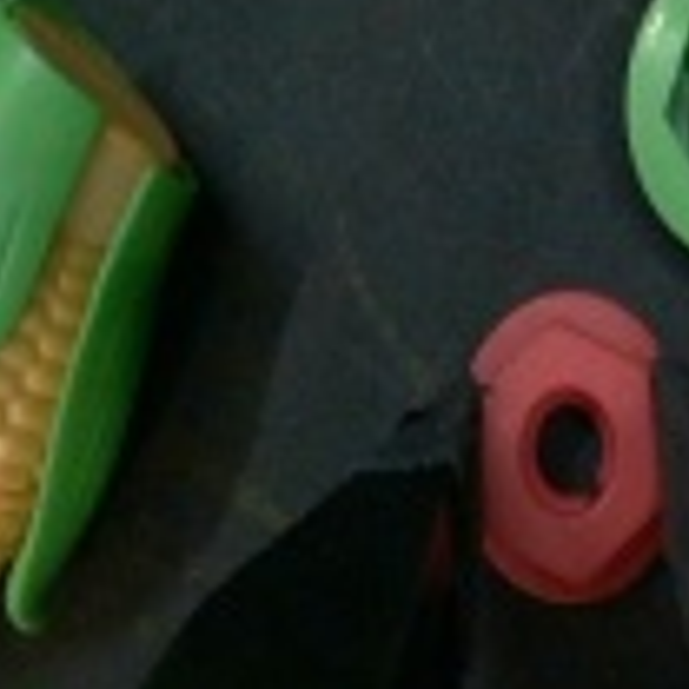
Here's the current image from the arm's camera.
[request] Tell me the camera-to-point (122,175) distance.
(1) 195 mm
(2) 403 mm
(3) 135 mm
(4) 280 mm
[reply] 3
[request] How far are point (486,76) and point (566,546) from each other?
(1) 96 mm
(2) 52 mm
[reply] 2
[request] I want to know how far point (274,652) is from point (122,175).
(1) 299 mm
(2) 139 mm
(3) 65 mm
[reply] 3
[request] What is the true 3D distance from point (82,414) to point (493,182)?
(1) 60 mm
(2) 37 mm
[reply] 1
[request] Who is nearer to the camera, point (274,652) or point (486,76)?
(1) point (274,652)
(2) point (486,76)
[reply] 1
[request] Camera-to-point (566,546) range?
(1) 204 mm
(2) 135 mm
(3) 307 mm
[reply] 2
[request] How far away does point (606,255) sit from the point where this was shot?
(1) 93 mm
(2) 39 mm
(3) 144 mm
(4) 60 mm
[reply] 3
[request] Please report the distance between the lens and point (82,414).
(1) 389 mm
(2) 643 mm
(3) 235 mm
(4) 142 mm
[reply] 4
